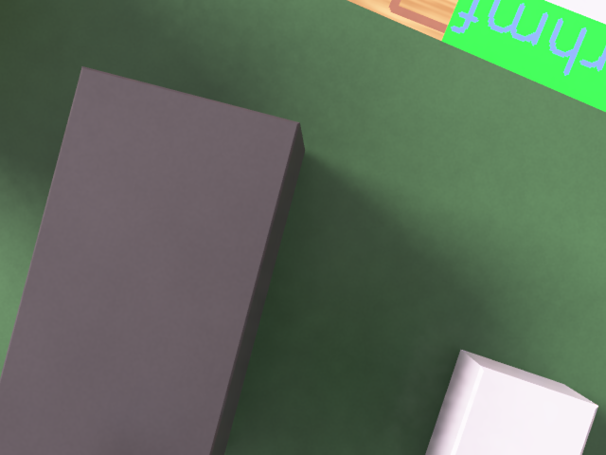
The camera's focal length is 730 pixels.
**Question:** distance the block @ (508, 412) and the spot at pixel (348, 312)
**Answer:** ~4.5 centimeters

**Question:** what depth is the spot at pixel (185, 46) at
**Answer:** ~18.4 centimeters

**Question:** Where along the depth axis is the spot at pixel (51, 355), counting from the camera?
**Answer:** ~13.6 centimeters

